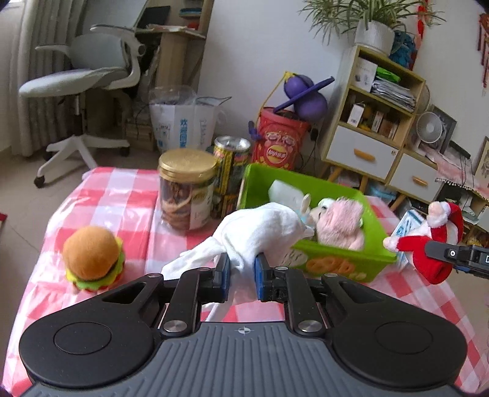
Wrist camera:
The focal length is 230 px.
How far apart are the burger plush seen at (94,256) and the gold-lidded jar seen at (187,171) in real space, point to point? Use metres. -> 0.155 m.
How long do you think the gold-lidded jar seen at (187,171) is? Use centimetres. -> 12.4 cm.
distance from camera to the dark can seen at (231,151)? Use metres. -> 0.318 m.
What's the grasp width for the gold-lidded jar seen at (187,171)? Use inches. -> 3.0 in.
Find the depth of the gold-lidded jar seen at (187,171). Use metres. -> 0.284 m.
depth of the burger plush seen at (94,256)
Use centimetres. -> 19.3 cm.
